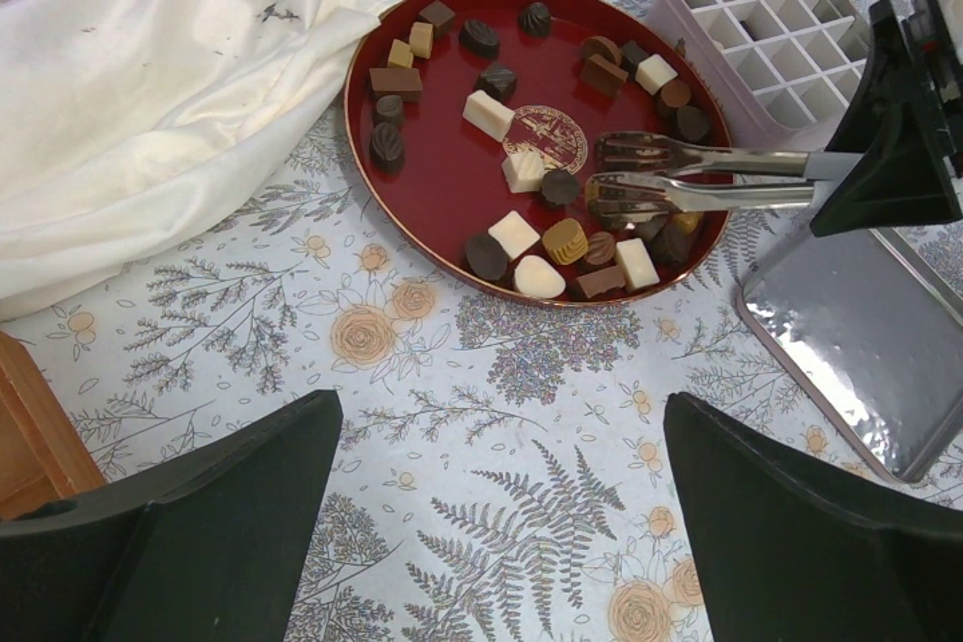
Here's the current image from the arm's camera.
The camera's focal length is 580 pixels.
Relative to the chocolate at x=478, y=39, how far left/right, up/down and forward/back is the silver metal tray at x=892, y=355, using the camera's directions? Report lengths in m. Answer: 0.328 meters to the right, then 0.250 meters down, then 0.004 meters back
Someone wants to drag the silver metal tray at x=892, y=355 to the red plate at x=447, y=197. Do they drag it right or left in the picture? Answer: left
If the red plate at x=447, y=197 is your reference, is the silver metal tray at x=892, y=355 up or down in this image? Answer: down
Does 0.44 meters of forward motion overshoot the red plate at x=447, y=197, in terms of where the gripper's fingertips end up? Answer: yep
